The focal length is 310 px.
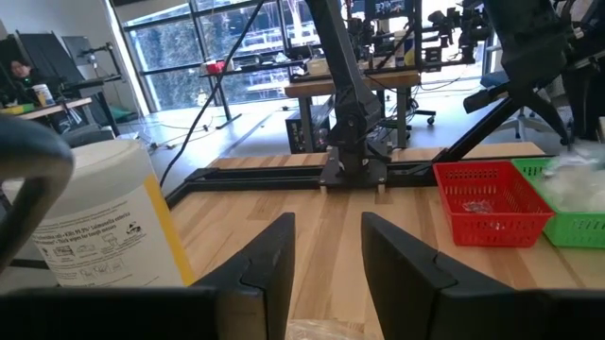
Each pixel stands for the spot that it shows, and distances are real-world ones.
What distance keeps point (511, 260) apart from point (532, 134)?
3.083 meters

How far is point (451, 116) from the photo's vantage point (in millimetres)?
3433

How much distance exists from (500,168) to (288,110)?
13.223 ft

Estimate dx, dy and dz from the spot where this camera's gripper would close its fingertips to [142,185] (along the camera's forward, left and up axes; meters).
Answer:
(0.153, 0.150, 0.008)

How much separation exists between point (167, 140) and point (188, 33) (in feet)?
5.840

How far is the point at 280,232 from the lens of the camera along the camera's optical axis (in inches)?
3.37

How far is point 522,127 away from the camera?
283.3cm

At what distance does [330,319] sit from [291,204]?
10.40 inches

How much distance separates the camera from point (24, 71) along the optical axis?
3.127m

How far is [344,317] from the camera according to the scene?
327 millimetres

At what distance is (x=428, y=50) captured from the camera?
7.405 ft

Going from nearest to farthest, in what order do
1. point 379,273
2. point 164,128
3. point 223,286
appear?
1. point 223,286
2. point 379,273
3. point 164,128

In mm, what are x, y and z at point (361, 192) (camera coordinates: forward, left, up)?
(568, -106, -36)

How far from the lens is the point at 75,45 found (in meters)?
3.563

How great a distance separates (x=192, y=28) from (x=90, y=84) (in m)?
1.790

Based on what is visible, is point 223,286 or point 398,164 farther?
point 398,164

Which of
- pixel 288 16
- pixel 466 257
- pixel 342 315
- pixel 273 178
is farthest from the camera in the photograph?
pixel 288 16

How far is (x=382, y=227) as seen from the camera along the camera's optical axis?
0.300 feet

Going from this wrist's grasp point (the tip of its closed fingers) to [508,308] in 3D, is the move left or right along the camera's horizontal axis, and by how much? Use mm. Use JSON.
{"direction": "right", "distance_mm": 18}

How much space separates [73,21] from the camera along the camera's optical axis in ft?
14.280

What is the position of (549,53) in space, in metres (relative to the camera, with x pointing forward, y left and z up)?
(0.344, -0.279, 0.136)

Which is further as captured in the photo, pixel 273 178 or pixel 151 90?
pixel 151 90

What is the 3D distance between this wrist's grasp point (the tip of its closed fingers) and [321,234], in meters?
0.366

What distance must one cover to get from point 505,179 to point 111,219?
0.519 metres

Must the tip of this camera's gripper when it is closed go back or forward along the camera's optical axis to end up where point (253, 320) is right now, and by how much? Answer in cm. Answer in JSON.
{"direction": "back", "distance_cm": 6.1}

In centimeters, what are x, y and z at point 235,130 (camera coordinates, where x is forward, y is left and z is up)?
(408.2, 91.3, 56.1)

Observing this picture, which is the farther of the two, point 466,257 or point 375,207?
point 375,207
